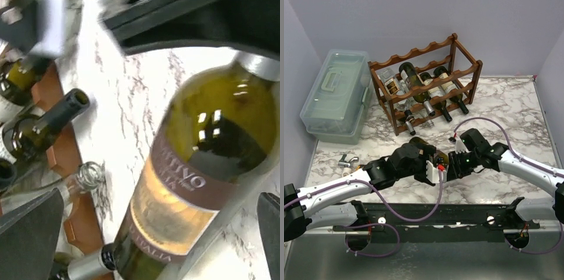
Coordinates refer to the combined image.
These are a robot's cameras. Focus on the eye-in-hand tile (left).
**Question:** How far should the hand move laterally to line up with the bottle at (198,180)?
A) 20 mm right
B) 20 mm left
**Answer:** A) 20 mm right

